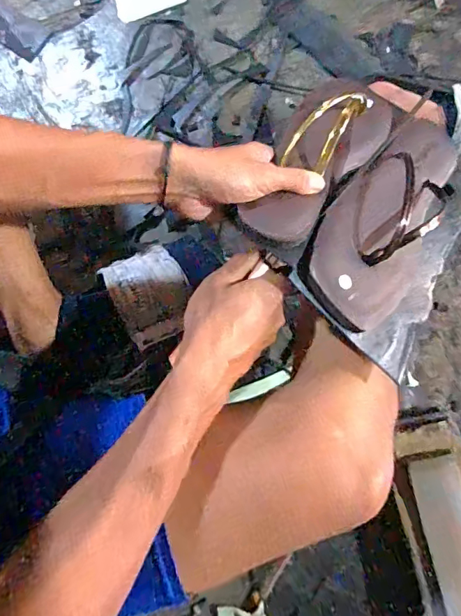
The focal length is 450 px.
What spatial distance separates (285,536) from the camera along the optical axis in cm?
38.8

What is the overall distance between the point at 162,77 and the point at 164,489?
490mm

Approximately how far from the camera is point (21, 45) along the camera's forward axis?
0.578 m

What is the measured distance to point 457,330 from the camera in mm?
581

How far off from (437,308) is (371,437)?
0.873 feet

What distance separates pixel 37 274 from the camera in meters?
0.457

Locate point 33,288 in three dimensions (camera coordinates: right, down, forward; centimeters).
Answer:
(-19.3, -2.8, 45.7)

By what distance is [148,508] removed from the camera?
0.347 m

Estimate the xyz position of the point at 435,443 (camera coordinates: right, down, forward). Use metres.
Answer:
(0.217, 0.129, 0.524)

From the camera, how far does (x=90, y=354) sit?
1.545 feet

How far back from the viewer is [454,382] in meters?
0.581

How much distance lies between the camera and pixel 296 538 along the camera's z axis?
389mm

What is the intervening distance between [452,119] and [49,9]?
582 millimetres

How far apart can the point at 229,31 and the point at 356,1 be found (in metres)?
0.188

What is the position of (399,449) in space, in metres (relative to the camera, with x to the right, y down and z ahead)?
(0.182, 0.136, 0.533)

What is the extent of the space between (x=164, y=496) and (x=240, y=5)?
0.588m

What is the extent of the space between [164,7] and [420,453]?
0.645 metres

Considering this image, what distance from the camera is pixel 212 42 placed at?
22.13 inches
